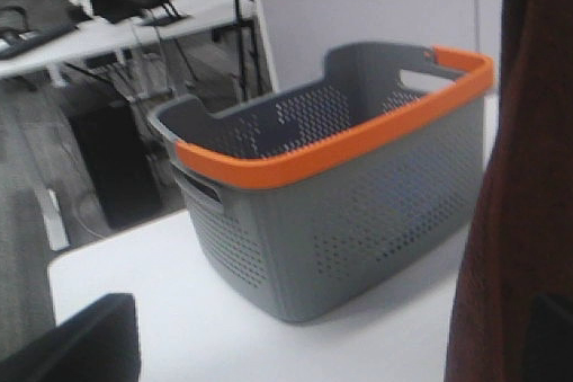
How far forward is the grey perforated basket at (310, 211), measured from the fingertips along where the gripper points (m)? I'd say 0.288 m.
